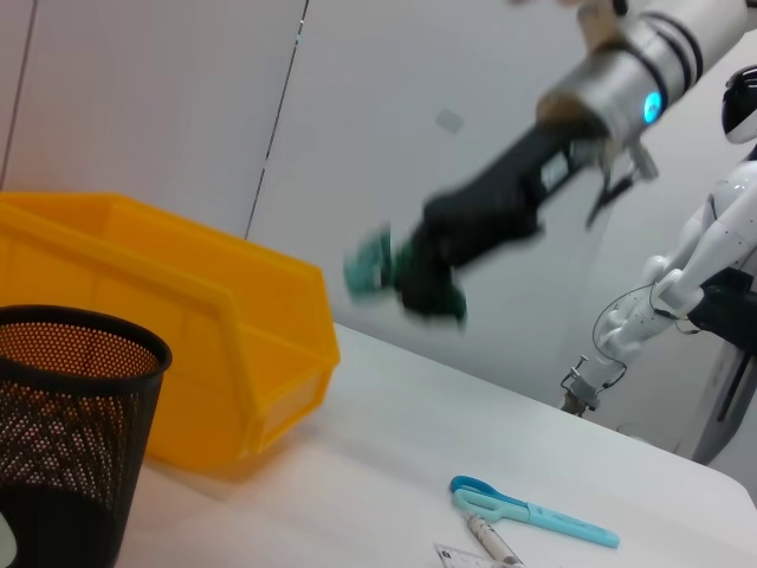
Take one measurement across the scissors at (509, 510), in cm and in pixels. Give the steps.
Physical size: about 10.1 cm
Edges: (450, 487), (589, 541)
Size in pixels = sqrt((589 - 450)^2 + (541 - 487)^2) = 149 px
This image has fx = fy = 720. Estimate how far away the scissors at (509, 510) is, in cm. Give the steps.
Depth = focal length * physical size / size in pixels = 720 * 10.1 / 149 = 48.8 cm
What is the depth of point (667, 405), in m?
2.384
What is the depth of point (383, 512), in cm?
45.8
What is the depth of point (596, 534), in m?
0.503
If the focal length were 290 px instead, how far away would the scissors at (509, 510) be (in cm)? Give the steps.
Depth = focal length * physical size / size in pixels = 290 * 10.1 / 149 = 19.7 cm
